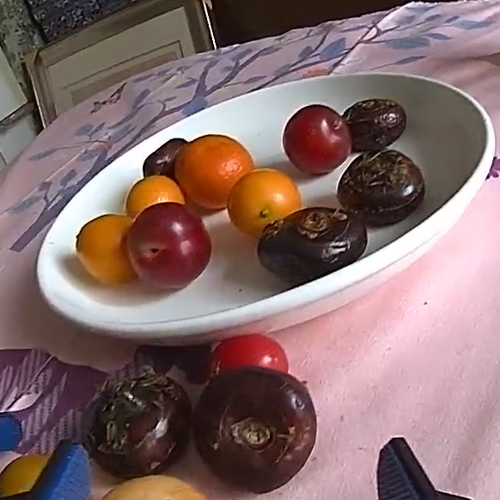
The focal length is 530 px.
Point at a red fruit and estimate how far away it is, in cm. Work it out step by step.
Location: (167, 240)
Edge pixels: (149, 207), (187, 283)
Apparent span = √((187 - 149)² + (283 - 207)²) = 85 px
Actual span ≈ 4.0 cm
Distance = focal length × actual span / apparent span = 530 × 4.0 / 85 = 24.9 cm
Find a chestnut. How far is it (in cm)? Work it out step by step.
Location: (253, 418)
Edge pixels: (195, 408), (312, 447)
Apparent span = √((312 - 195)² + (447 - 408)²) = 123 px
Actual span ≈ 4.0 cm
Distance = focal length × actual span / apparent span = 530 × 4.0 / 123 = 17.2 cm
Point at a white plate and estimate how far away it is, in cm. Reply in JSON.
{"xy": [448, 136], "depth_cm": 25.8}
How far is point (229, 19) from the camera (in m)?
1.171
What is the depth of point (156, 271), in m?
0.243
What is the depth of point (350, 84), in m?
0.335
